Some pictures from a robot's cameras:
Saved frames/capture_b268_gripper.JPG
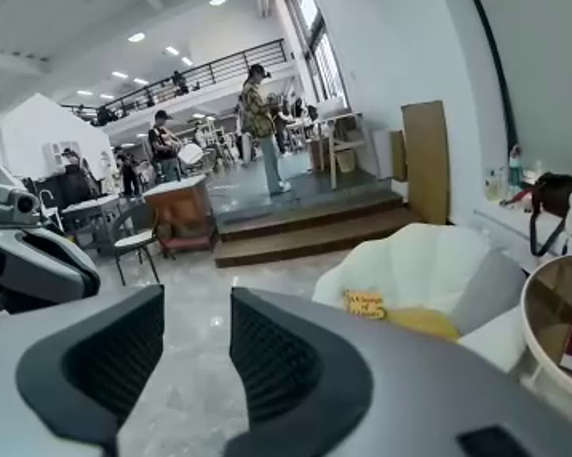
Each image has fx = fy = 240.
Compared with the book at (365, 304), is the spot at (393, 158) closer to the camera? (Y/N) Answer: N
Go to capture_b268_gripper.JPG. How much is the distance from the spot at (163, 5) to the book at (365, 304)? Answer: roughly 3.01 m
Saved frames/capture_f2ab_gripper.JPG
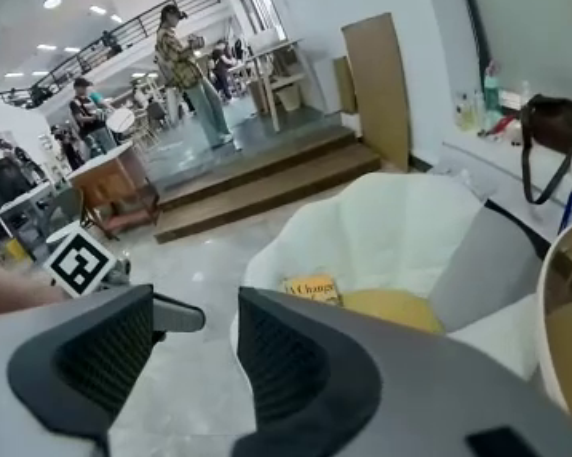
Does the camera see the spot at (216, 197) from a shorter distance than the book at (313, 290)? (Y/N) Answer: N
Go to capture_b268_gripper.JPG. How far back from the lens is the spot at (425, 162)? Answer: roughly 1.96 m
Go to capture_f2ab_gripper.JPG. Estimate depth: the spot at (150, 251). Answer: roughly 1.71 m
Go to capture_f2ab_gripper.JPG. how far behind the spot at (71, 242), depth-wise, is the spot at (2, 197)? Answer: roughly 1.79 m
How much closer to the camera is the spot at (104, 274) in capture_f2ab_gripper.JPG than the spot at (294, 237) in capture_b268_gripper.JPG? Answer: 2.08 m
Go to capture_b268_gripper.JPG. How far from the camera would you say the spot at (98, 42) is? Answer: roughly 1.63 m
